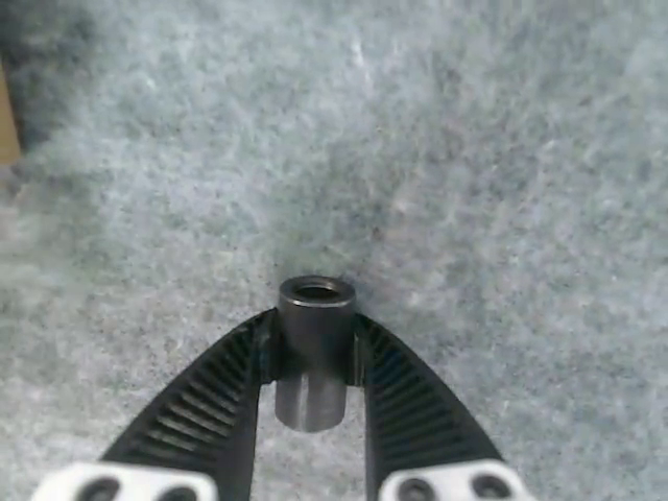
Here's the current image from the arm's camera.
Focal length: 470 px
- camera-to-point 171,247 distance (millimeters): 121
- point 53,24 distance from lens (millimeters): 106
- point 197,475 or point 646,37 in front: point 197,475
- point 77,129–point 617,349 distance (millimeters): 150
